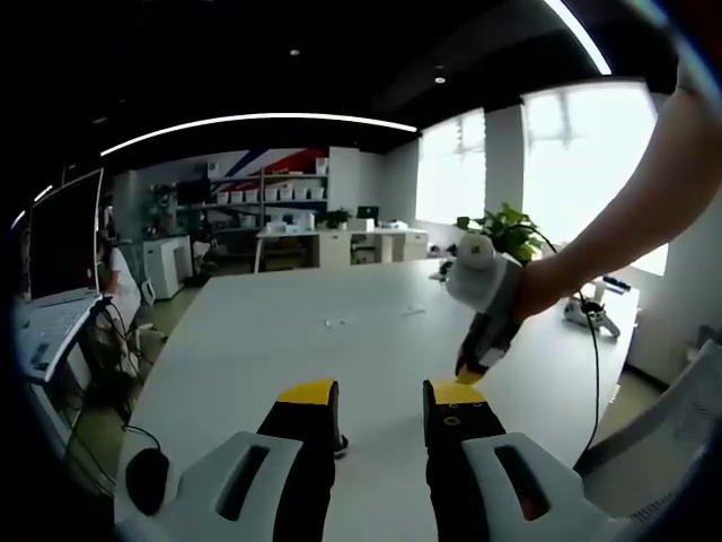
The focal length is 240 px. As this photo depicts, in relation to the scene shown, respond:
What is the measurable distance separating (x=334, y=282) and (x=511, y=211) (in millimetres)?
838

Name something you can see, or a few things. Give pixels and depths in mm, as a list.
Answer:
- white table (340, 340): 548 mm

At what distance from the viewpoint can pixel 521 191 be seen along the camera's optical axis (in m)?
2.423

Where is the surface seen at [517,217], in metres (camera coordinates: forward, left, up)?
(0.908, -0.617, 0.254)

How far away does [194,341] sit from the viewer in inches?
17.85

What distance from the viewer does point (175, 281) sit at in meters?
2.771

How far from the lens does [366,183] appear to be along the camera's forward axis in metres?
6.161

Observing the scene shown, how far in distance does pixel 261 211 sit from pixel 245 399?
5859mm

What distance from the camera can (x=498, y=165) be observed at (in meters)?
2.709

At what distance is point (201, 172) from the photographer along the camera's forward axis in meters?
4.487

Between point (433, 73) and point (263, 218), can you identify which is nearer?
point (433, 73)

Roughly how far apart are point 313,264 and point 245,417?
11.349ft

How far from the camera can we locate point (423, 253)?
349.6 centimetres

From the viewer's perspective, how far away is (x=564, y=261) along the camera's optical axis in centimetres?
19.8

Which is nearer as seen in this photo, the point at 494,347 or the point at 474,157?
the point at 494,347

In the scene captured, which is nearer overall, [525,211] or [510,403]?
[510,403]

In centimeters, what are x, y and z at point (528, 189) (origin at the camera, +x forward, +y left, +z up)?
(236.9, -184.4, 105.0)

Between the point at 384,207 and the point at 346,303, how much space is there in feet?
19.006
